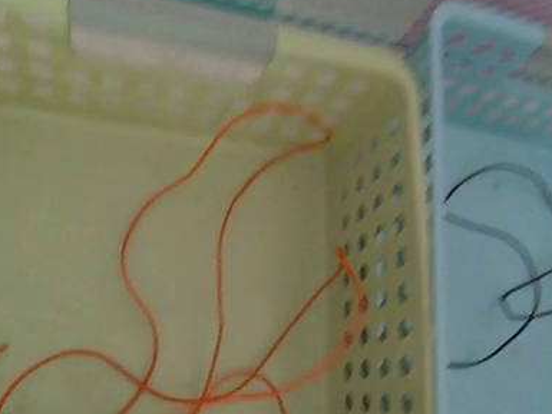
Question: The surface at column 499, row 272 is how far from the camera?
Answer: 12.9 inches.

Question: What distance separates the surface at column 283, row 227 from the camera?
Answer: 11.5 inches.

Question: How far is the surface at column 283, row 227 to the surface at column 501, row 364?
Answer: 5.8 inches.

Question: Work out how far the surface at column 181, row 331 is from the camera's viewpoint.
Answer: 10.3 inches.

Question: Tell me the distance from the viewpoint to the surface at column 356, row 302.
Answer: 10.4 inches.

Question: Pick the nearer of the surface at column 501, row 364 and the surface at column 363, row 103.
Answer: The surface at column 363, row 103.

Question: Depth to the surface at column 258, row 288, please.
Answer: 11.0 inches.

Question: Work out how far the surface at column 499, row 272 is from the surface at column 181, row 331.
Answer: 7.5 inches.

